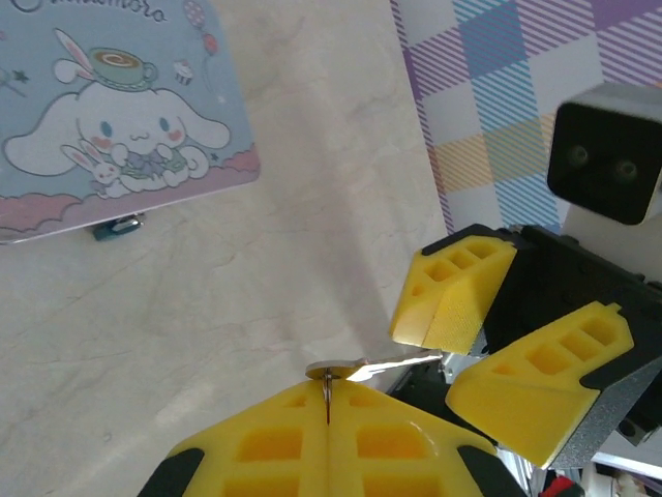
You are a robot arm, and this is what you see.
- camera-to-tin at (114, 104) distance (cm): 21.8
- Euclidean distance the tin at (114, 104) to point (137, 343) (cm): 16.3
- camera-to-point (512, 297) distance (cm): 18.4
- lens-to-point (137, 343) distance (cm): 28.8
